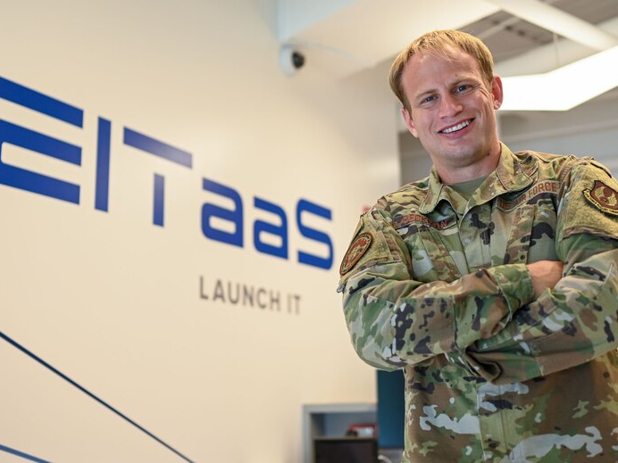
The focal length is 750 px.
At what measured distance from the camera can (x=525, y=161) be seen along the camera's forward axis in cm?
156

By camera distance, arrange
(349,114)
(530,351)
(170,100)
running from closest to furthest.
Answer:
(530,351) → (170,100) → (349,114)

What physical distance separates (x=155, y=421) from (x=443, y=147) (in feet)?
8.40

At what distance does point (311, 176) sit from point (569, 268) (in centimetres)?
386

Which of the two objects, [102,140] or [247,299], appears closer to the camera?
[102,140]

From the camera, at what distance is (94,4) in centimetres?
366

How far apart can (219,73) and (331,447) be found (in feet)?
7.32

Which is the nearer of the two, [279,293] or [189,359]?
[189,359]

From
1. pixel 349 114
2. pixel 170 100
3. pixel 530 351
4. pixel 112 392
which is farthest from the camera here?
pixel 349 114

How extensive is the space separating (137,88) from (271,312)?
1.54m

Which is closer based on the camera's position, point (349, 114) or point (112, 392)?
point (112, 392)

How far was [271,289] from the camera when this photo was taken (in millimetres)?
4548

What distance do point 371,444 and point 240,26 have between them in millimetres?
2615

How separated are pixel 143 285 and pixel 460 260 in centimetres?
246

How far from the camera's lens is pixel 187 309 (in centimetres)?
390

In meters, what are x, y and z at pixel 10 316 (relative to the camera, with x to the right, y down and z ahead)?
(-1.18, 0.34, 3.01)

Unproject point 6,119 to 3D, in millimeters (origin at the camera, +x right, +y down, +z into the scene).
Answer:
(-1245, -460, 3133)

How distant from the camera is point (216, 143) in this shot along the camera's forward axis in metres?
4.29

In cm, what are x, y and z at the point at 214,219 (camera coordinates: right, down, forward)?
(-52, -7, 418)

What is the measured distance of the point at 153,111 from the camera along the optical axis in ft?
12.8

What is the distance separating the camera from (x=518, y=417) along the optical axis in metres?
1.25

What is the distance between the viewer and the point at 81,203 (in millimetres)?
3382

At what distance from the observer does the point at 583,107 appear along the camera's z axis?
6741 mm
